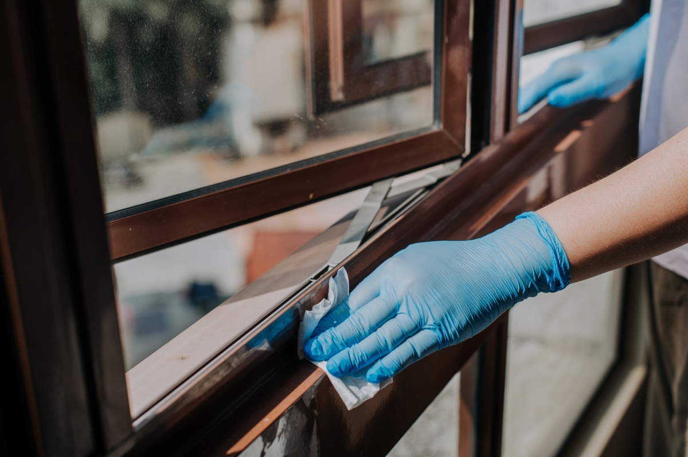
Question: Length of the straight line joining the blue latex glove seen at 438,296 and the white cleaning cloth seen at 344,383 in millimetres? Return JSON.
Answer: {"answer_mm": 94}

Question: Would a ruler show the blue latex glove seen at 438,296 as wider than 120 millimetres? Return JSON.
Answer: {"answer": false}

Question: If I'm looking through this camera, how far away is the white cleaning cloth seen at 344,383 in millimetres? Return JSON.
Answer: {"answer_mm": 452}

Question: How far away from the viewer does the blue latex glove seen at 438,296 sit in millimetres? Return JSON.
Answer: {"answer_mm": 474}

